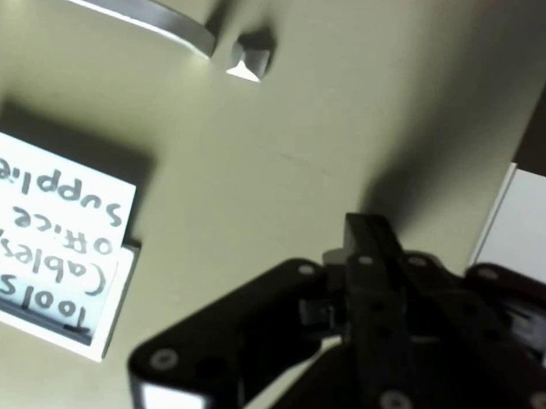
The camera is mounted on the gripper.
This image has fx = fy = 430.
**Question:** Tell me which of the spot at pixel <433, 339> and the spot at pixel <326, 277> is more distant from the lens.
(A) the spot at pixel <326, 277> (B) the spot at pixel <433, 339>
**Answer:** (A)

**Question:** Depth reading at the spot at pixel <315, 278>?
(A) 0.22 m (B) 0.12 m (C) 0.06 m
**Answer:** (B)

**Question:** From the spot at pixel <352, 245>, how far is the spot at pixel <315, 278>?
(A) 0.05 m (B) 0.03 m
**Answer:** (B)

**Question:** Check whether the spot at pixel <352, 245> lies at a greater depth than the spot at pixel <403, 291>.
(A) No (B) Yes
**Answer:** (B)

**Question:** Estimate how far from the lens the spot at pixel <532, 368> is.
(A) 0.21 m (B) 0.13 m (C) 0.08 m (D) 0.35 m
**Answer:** (C)

